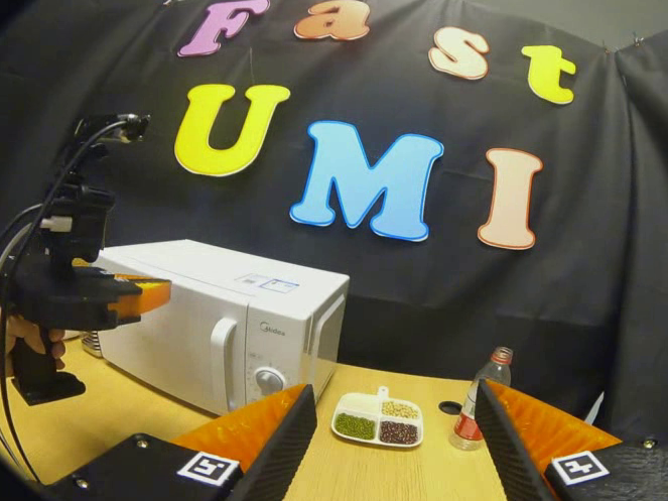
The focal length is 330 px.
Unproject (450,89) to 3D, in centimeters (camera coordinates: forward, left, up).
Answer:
(73.4, -29.7, 50.7)

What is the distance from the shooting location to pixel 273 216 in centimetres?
80.7

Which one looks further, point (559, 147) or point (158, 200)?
point (158, 200)

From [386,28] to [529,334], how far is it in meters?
1.09

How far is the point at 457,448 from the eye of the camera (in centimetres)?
38.1

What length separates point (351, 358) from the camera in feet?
2.58

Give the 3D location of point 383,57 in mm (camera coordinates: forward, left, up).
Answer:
(759, -111, 624)

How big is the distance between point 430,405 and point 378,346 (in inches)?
10.58

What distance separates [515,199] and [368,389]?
62.1cm

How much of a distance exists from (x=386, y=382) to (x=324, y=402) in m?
0.16

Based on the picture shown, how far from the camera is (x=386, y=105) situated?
2.492 ft

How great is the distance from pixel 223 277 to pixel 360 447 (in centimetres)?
34.8

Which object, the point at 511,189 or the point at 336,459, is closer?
the point at 336,459

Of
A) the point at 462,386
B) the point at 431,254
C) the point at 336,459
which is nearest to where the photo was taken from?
the point at 336,459

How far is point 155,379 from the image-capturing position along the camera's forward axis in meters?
0.43

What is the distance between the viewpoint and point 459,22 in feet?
2.39

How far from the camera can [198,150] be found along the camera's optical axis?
823 mm

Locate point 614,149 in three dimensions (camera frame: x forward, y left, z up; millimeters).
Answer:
(603, -765, 337)

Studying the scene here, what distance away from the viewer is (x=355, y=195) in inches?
30.55

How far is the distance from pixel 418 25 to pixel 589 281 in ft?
3.27

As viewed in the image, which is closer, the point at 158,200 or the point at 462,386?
the point at 462,386

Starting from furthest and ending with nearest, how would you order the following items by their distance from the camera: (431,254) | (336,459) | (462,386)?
1. (431,254)
2. (462,386)
3. (336,459)

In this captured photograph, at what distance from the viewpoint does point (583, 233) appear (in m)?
0.64
